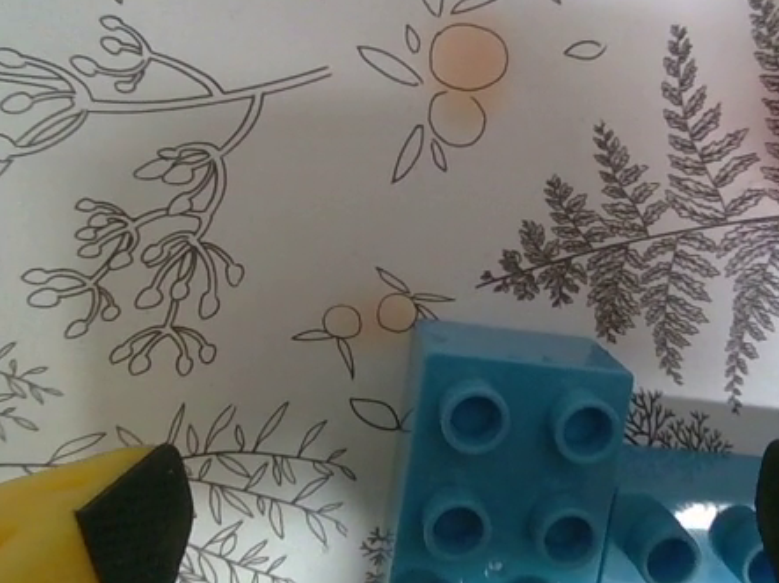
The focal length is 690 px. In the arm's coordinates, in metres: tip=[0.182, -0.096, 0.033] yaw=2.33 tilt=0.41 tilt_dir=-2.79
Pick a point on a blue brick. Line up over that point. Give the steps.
Blue brick: pixel (686, 569)
Spot straight below the gripper: (468, 464)
Gap right in the picture ≈ 0.034 m
Gap up in the picture ≈ -0.021 m
Picture right, in the arm's axes = (cos(yaw), sin(yaw)) = (cos(2.33), sin(2.33)) = (-0.688, 0.725)
Picture up, in the arm's axes = (-sin(yaw), cos(yaw)) = (-0.725, -0.688)
Move = gap right × picture right + gap up × picture up = 0.034 × (-0.688, 0.725) + (-0.021) × (-0.725, -0.688) = (-0.008, 0.039) m
Goal = tip + move = (0.182, -0.096) + (-0.008, 0.039) = (0.174, -0.057) m
Distance to move = √((-0.008)² + 0.039²) = 0.040 m
Lined up before moving (within 0.02 m)? 0.040 ≥ 0.02, so no
